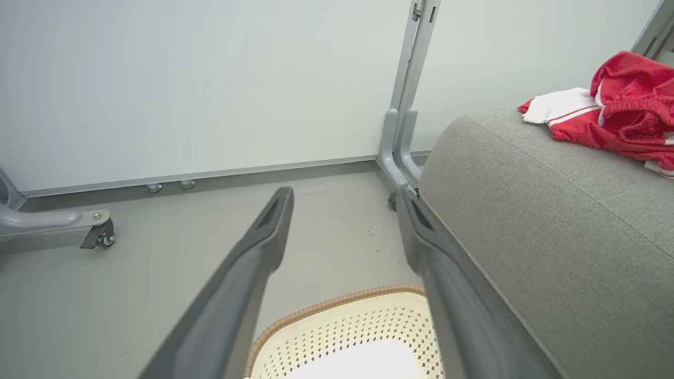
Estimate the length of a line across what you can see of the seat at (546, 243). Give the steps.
Physical span ~ 36.1 cm
Endpoints: (546, 126), (546, 354)
Span in the image = 354 - 126 = 228 px
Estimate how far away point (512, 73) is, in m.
0.815
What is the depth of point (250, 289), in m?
0.068
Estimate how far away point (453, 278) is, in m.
0.066
